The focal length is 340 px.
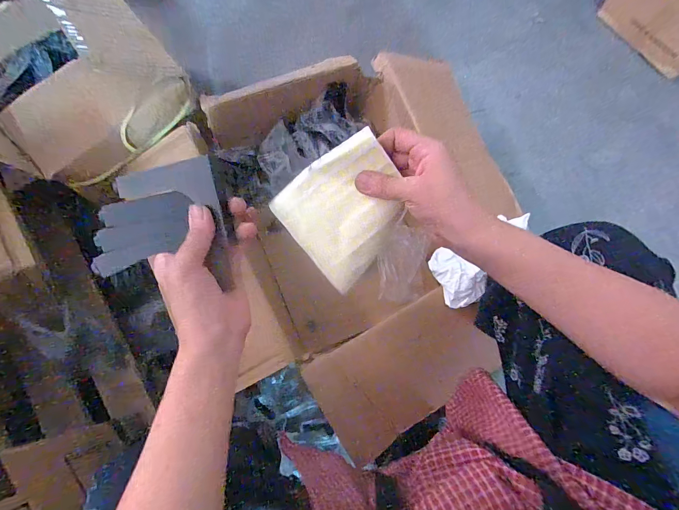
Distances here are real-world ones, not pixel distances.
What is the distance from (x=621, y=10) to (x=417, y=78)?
874mm

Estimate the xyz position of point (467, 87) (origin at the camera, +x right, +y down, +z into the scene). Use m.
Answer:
(0.464, -0.607, 1.233)

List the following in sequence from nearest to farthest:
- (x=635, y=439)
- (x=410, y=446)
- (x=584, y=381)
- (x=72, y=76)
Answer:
(x=635, y=439), (x=584, y=381), (x=410, y=446), (x=72, y=76)

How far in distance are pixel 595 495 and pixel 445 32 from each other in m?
1.43

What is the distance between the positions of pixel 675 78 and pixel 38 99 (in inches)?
71.26

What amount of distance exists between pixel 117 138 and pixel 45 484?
56.4 cm

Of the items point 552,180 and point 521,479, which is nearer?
point 521,479

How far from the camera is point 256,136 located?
775mm

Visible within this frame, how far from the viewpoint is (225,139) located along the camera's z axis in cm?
75.3

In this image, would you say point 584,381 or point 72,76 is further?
point 72,76

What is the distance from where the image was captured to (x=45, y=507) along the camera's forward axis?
39.3 centimetres

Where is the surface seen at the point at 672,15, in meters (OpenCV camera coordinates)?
(1.035, -0.744, 1.058)

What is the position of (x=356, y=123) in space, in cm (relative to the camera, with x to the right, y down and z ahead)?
(4.1, -31.9, 82.7)

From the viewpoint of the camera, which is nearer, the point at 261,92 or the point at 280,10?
the point at 261,92

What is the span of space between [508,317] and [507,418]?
12.2cm

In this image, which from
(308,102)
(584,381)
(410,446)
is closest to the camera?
(584,381)

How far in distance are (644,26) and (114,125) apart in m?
1.61

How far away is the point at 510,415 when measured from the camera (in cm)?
40.7

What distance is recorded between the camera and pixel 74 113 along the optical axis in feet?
2.09

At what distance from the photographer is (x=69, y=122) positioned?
638mm

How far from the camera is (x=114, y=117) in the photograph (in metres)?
0.65

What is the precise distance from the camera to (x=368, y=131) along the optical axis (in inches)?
12.45

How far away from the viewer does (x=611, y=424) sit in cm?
32.0
